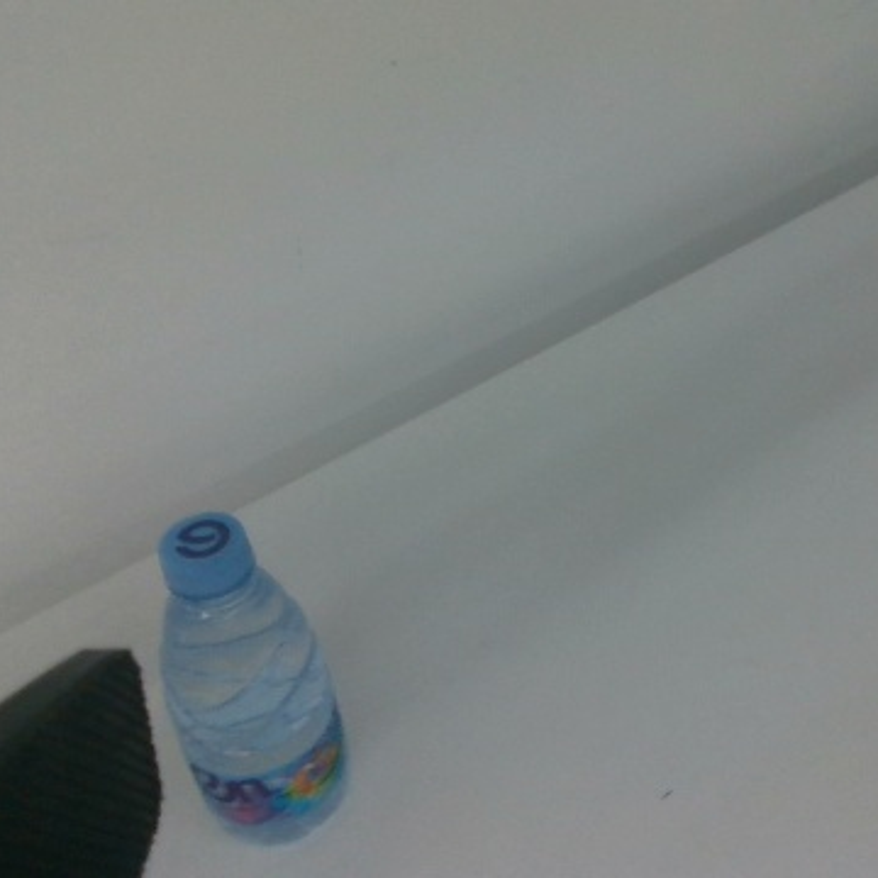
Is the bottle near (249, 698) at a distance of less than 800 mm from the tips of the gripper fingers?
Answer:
yes
